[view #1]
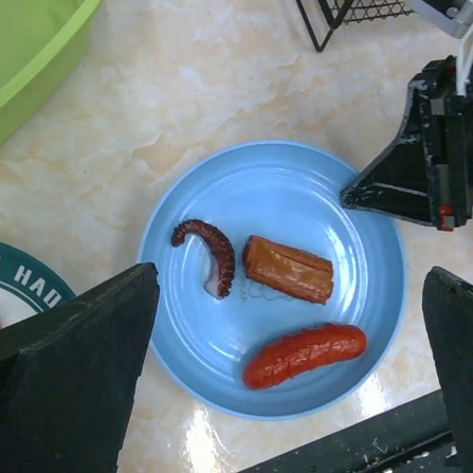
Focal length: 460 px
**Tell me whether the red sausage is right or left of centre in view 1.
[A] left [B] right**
B

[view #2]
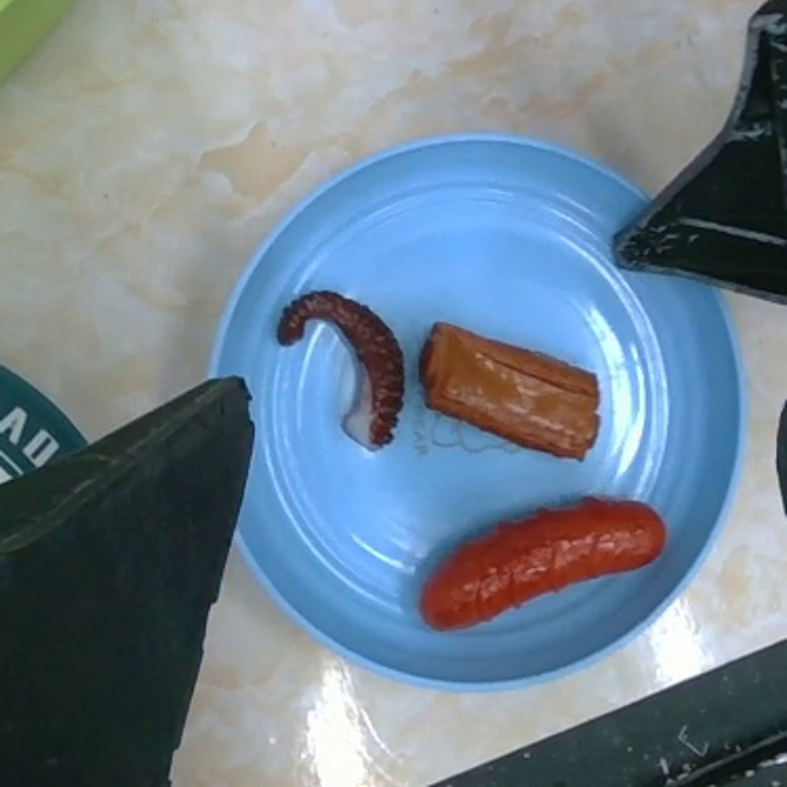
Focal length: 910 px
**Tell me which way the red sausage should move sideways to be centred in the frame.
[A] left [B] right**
A

